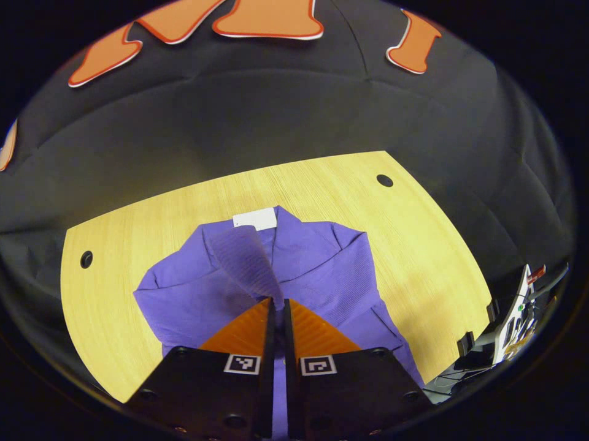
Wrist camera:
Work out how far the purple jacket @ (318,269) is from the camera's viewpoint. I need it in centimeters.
35.2

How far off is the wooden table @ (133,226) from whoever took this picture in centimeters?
37.4

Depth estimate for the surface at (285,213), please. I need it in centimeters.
42.3

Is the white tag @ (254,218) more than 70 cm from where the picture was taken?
Nope

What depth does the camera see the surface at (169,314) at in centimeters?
26.5

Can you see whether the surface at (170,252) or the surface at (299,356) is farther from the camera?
surface at (170,252)

